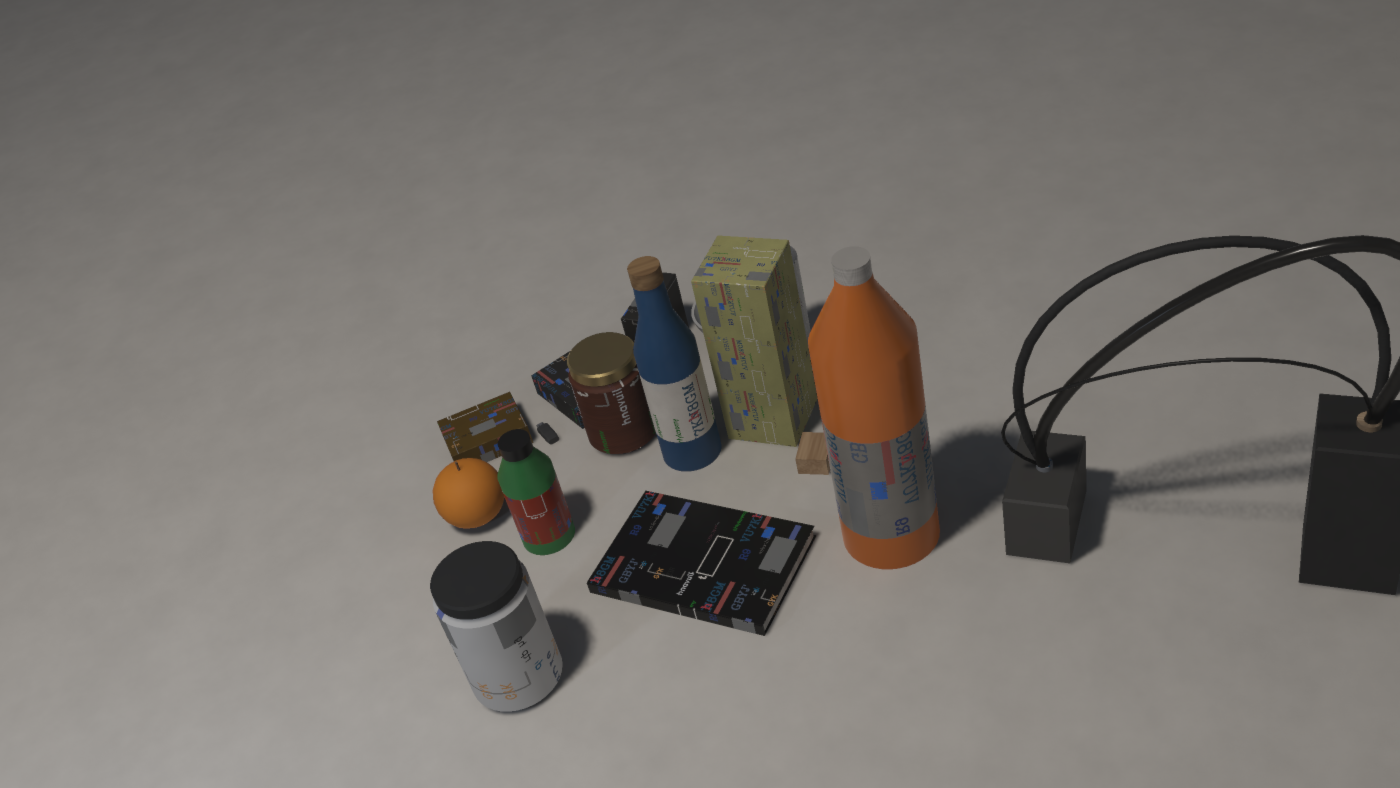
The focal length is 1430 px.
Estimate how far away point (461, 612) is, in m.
1.144
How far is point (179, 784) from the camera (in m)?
1.238
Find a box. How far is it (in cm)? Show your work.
Location: (481, 428)
Endpoints: (448, 447), (522, 416)
Span in pixels = sqrt((522 - 448)^2 + (447 - 416)^2) = 80 px
Physical span: about 8.2 cm
Distance = focal length * physical span / span in pixels = 1430 * 8.2 / 80 = 146.6 cm
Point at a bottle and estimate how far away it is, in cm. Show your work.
Location: (533, 495)
Endpoints: (506, 501), (558, 482)
Span in pixels = sqrt((558 - 506)^2 + (501 - 482)^2) = 55 px
Physical span: about 5.1 cm
Distance = focal length * physical span / span in pixels = 1430 * 5.1 / 55 = 132.6 cm
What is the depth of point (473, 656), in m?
1.177
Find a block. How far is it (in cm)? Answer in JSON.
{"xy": [812, 454], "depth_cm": 136.9}
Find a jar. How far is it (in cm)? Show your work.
Location: (610, 393)
Endpoints: (594, 334), (624, 453)
Span in pixels = sqrt((624 - 594)^2 + (453 - 334)^2) = 123 px
Physical span: about 12.4 cm
Distance = focal length * physical span / span in pixels = 1430 * 12.4 / 123 = 144.2 cm
